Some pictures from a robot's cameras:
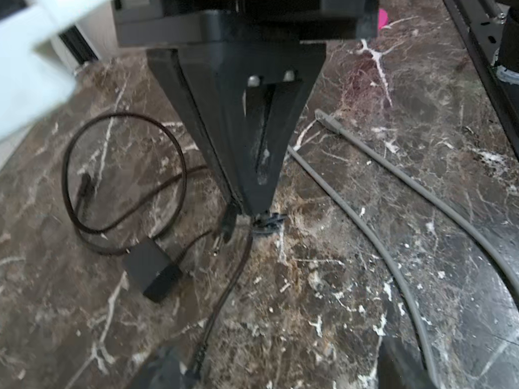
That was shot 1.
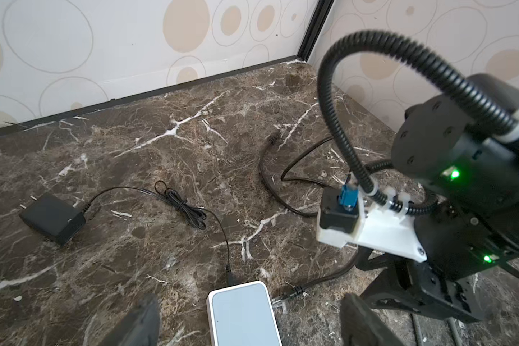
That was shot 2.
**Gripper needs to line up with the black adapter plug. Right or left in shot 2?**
left

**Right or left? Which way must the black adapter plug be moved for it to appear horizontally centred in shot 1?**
right

